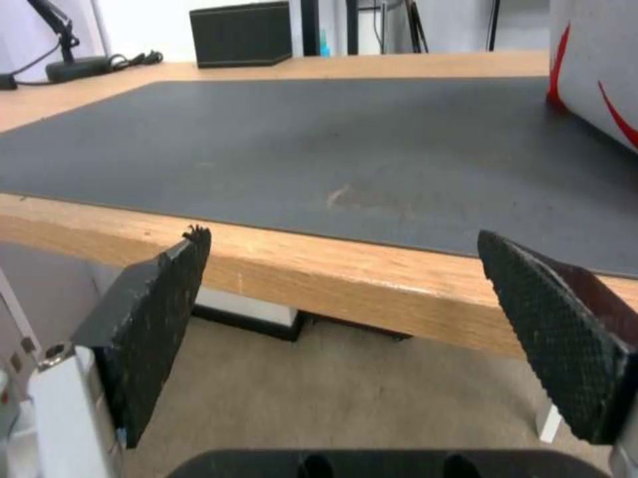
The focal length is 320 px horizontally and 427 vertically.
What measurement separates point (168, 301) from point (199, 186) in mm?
197

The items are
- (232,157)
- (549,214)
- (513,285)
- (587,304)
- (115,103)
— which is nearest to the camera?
(587,304)

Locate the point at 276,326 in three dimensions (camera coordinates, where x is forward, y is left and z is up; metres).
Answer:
(1.227, 0.161, -0.257)

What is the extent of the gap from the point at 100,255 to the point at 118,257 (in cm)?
2.3

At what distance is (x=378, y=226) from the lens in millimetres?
208

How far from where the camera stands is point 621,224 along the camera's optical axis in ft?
0.62

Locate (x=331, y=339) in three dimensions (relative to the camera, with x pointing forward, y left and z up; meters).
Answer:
(1.226, -0.047, -0.293)

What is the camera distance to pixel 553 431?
0.88m

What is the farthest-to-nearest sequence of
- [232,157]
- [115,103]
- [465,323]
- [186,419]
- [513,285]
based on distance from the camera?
[186,419]
[115,103]
[232,157]
[465,323]
[513,285]

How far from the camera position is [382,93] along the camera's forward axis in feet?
1.50

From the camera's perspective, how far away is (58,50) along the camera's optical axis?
844 millimetres

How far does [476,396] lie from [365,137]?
938 millimetres

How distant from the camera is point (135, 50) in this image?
38.47 inches

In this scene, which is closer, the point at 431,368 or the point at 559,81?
the point at 559,81

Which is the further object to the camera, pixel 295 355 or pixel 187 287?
pixel 295 355

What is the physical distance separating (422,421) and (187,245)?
1.02 metres

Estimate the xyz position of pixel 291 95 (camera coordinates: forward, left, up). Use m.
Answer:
(0.487, 0.042, 0.158)

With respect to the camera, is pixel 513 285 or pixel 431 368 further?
pixel 431 368

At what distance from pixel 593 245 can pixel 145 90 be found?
26.95 inches

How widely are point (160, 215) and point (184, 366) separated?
106.7 cm

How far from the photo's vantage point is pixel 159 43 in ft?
3.09

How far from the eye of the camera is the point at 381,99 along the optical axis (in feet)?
1.42

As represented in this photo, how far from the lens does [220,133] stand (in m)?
0.38
